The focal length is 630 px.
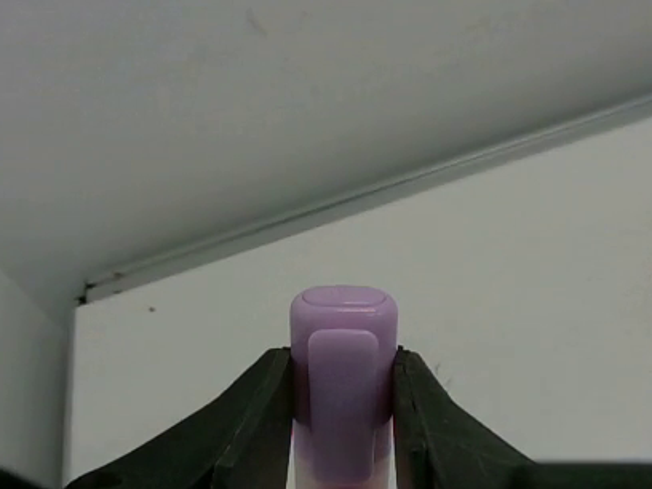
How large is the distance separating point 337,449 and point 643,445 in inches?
16.10

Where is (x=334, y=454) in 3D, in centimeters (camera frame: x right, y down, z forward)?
(0.2, 4.8, 14.1)

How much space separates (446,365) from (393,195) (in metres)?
0.217

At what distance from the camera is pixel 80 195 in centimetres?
69.7

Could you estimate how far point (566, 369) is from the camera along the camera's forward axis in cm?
50.7

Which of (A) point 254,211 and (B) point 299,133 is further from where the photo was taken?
(A) point 254,211

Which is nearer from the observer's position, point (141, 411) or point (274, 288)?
point (141, 411)

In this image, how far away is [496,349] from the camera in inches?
21.04

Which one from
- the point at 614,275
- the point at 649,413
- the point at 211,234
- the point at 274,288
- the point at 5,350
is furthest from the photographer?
the point at 211,234

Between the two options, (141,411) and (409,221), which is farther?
(409,221)

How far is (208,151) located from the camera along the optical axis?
0.688 m

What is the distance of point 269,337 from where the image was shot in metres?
0.598

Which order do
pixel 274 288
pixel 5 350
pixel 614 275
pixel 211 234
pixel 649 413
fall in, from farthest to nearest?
pixel 211 234 > pixel 5 350 > pixel 274 288 > pixel 614 275 > pixel 649 413

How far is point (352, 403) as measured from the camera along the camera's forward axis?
0.135m

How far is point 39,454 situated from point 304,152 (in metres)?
0.433

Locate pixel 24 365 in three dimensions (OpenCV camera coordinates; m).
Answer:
(-0.334, 0.135, 0.708)

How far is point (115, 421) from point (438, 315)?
0.313m

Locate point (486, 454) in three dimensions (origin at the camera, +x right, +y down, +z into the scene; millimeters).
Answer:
(22, 28, 81)

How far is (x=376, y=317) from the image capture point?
0.131 m

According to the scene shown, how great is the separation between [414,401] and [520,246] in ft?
1.711

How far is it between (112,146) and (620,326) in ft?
1.707

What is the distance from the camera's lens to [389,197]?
682 millimetres

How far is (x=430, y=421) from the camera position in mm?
95
